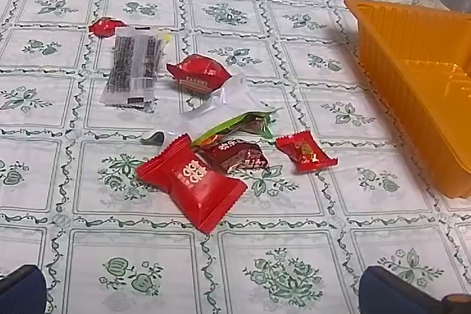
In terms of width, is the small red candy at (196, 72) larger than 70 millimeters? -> no
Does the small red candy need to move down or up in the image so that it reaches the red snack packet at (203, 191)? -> down
